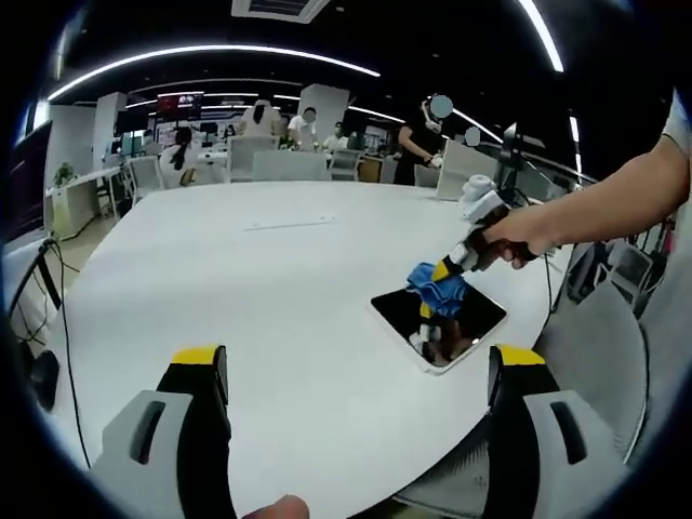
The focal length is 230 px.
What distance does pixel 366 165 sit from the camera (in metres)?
4.728

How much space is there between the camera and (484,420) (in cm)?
18.6

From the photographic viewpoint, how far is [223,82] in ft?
11.490

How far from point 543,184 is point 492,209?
6726mm

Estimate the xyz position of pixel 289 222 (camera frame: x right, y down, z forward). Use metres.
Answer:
(-0.193, -0.109, 0.651)

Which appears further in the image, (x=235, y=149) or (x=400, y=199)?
(x=235, y=149)

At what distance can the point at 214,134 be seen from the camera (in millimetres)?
4176

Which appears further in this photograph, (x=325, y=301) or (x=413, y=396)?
(x=325, y=301)

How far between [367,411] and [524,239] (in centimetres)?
30.9

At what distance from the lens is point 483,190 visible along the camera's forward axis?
31.0 centimetres

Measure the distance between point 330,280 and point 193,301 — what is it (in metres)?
0.249

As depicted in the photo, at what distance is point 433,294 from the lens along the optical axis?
0.373 meters

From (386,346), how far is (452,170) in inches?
50.01

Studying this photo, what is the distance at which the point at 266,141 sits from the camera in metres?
1.738

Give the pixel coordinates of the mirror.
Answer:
[438,322]

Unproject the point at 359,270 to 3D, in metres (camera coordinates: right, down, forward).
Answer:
(0.009, 0.023, 0.459)

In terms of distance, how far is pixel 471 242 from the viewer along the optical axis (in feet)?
1.064

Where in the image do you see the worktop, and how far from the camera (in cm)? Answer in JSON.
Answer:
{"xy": [269, 281], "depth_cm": 38.4}

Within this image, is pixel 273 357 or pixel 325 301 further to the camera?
pixel 325 301
